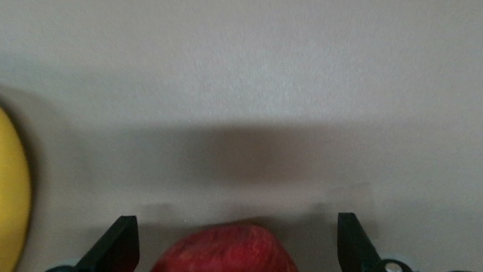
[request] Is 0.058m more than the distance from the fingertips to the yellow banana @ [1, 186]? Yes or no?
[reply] no
